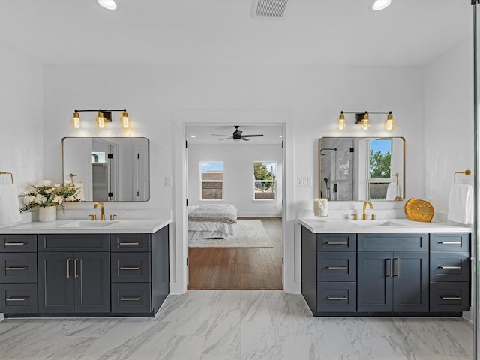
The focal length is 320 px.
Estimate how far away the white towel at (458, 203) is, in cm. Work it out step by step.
Opposite edges: (462, 183), (459, 223)
Actual span ≈ 36.1 cm
Span in pixels = √((462 − 459)² + (223 − 183)²) = 40 px
Depth = focal length × actual span ÷ span in pixels = 320 × 36.1 ÷ 40 = 288.8 cm
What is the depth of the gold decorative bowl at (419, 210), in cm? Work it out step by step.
Opposite edges: (404, 210), (434, 210)
Actual span ≈ 31.7 cm
Span in pixels = 434 − 404 = 30 px
Depth = focal length × actual span ÷ span in pixels = 320 × 31.7 ÷ 30 = 338.1 cm
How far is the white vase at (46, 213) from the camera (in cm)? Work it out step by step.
Opposite edges: (38, 214), (56, 214)
Actual span ≈ 19.2 cm
Span in pixels = 56 − 38 = 18 px
Depth = focal length × actual span ÷ span in pixels = 320 × 19.2 ÷ 18 = 341.3 cm
